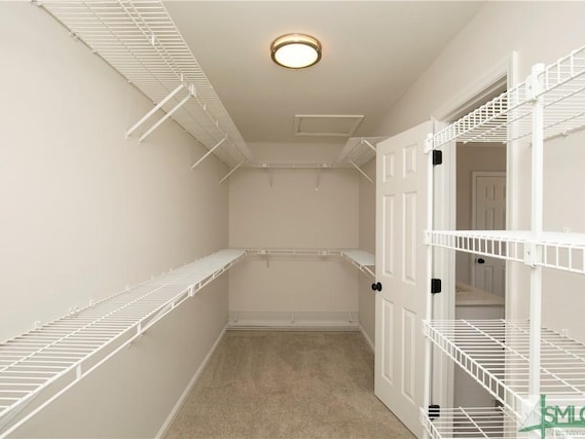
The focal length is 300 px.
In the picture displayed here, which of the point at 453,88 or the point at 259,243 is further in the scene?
the point at 259,243

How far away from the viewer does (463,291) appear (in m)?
2.32

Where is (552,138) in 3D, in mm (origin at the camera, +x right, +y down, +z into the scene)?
(960, -300, 1122)

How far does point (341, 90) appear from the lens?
2.38m

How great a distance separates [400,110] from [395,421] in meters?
2.36

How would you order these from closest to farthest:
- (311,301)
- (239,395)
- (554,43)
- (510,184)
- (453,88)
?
1. (554,43)
2. (510,184)
3. (453,88)
4. (239,395)
5. (311,301)

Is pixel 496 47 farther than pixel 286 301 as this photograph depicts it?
No

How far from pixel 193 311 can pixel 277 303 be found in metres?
1.59

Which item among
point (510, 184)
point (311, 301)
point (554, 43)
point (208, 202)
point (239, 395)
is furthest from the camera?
point (311, 301)

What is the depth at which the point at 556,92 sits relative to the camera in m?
0.88

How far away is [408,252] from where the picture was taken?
6.64 ft

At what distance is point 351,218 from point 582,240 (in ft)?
10.8

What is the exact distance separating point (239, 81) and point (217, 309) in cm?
237

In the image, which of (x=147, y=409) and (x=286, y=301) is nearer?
(x=147, y=409)

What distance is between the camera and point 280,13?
1522 millimetres

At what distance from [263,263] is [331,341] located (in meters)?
1.27

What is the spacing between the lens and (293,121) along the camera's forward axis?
3101 millimetres

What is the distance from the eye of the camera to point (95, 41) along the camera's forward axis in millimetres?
1196

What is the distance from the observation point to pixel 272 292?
3.98 m

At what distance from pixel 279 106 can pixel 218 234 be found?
1.57 metres

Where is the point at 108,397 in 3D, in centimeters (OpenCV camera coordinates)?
(-84, 82, 140)

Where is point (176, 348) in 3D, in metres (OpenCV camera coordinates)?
(-0.83, 0.92, 2.17)

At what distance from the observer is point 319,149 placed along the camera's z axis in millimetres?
3927
